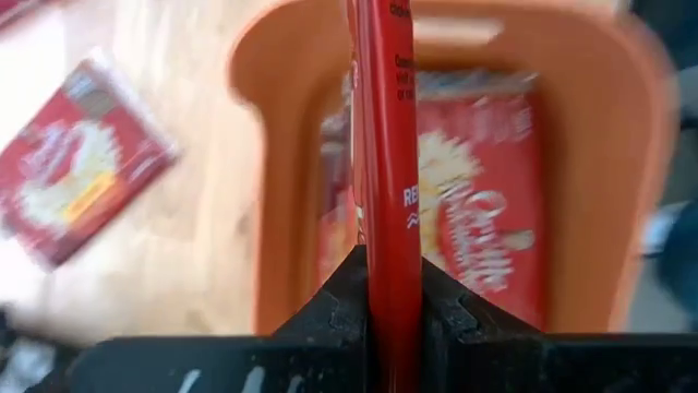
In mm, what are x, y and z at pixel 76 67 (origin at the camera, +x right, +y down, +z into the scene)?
(-232, -112, 295)

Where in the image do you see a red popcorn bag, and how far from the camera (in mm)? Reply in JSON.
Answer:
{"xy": [382, 131], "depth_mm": 67}

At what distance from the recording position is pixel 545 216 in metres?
0.192

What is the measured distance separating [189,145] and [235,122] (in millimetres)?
45

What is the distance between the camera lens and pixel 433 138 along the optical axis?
195 mm

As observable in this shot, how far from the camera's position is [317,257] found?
0.847ft

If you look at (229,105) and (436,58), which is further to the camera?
(229,105)

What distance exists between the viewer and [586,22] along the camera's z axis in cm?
13.8

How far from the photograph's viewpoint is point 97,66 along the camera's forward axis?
0.959 ft

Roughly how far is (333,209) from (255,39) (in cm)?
11.6

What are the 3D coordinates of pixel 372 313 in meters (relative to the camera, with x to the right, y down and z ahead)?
(0.004, 0.023, 0.071)

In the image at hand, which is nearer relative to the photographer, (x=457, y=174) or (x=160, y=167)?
(x=457, y=174)

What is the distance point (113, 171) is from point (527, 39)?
31.4 centimetres

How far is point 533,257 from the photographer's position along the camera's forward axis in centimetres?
19.1

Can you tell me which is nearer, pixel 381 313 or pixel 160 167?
pixel 381 313

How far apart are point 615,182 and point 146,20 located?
1.105ft

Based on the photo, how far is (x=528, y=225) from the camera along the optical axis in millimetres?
190

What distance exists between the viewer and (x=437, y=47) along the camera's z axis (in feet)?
0.590
